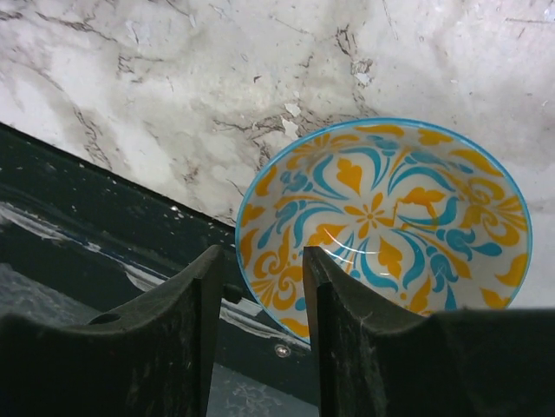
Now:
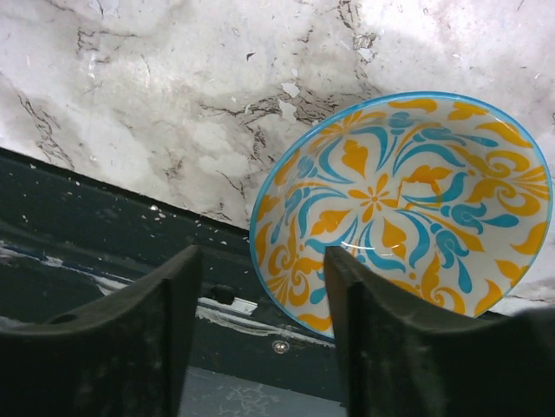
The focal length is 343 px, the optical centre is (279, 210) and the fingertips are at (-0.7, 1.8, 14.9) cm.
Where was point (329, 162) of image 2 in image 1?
[324, 178]
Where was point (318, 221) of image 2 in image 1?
[314, 233]
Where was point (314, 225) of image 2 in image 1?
[310, 236]
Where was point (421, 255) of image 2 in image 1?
[415, 277]
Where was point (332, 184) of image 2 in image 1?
[328, 199]
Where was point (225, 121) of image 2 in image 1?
[234, 135]
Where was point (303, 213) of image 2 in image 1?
[299, 224]
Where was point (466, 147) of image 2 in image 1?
[450, 172]
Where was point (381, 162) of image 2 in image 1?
[375, 181]
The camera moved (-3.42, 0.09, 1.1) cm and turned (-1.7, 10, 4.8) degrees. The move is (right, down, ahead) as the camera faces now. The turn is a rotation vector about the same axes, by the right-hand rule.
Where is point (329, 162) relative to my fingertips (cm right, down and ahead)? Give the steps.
Same point in image 1: (324, 178)
Lens distortion: small
Without the rotation = (324, 178) rotated by (1.7, -10, -4.8) degrees = (261, 167)
Disparity in x = 261 − 329 = -68 px
Pixels from centre = 261 − 279 = -18 px
Depth = (focal length × move right − pixels from centre × move ahead) / disparity = (343 × (-3.42) − (-18) × 1.1) / (-68) = (-1173.06 − (-19.8)) / (-68) = -1153.26 / (-68) = 17.0 cm
Right of the camera = (x − centre x) × depth / focal length = (329 − 279) × 17.0 / 343 = 2.5 cm
Down from the camera = (y − centre y) × depth / focal length = (162 − 210) × 17.0 / 343 = -2.4 cm
From the fingertips = (right, down, depth) − fingertips = (2.5, -2.4, 17.0) − (-0.7, 1.8, 14.9) = (3.2, -4.2, 2.1) cm
Is that point where the fingertips would close? no
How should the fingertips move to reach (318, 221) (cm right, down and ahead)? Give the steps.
Same point in image 1: (314, 233)
Lens distortion: small
Without the rotation = (314, 233) rotated by (1.7, -10, -4.8) degrees = (255, 222)
Disparity in x = 255 − 318 = -63 px
Pixels from centre = 255 − 279 = -24 px
Depth = (focal length × move right − pixels from centre × move ahead) / disparity = (343 × (-3.42) − (-24) × 1.1) / (-63) = (-1173.06 − (-26.4)) / (-63) = -1146.66 / (-63) = 18.2 cm
Right of the camera = (x − centre x) × depth / focal length = (318 − 279) × 18.2 / 343 = 2.1 cm
Down from the camera = (y − centre y) × depth / focal length = (221 − 210) × 18.2 / 343 = 0.6 cm
From the fingertips = (right, down, depth) − fingertips = (2.1, 0.6, 18.2) − (-0.7, 1.8, 14.9) = (2.8, -1.2, 3.3) cm
Is that point where the fingertips would close? no
